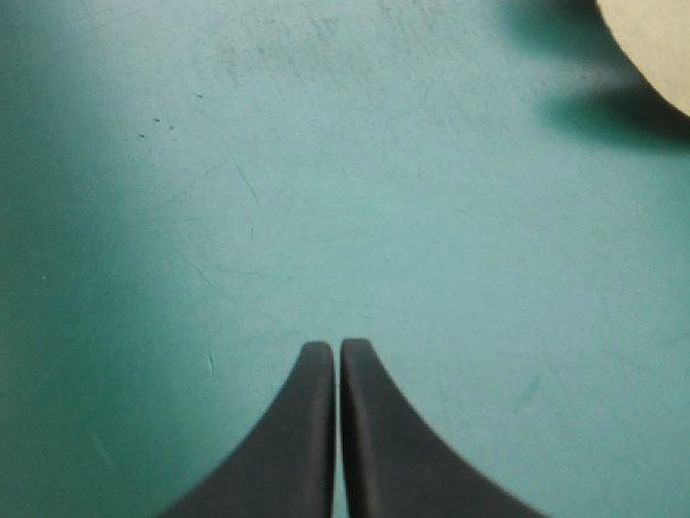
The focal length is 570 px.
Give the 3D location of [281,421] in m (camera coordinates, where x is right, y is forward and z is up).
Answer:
(-0.009, 0.086, -0.024)

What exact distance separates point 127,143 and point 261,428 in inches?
10.34

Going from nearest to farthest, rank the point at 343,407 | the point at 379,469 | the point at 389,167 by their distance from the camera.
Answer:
the point at 379,469
the point at 343,407
the point at 389,167

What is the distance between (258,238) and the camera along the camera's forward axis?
286 mm

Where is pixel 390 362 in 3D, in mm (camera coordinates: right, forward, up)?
(21, 261, -47)

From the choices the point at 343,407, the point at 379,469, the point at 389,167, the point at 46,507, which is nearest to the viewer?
the point at 379,469

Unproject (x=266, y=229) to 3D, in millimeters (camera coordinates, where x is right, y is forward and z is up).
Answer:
(-40, 288, 15)

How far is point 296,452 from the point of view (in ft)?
0.254

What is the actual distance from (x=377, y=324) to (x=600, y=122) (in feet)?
0.630

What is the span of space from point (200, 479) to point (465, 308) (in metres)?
0.141

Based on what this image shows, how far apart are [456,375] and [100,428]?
0.155m

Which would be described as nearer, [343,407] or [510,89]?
[343,407]

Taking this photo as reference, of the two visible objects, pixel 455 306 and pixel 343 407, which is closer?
pixel 343 407

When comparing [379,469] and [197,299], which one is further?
[197,299]

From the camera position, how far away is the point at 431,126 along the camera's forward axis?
1.082 ft

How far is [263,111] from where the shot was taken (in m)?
0.325

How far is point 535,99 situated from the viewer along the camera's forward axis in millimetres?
346

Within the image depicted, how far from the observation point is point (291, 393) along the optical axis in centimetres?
9.4

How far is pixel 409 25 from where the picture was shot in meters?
0.369

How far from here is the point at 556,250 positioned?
29.7 centimetres

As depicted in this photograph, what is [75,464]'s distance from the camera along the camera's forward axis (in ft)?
0.758

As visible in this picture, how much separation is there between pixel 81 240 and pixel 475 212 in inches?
7.92

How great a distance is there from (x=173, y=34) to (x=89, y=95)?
0.067 meters
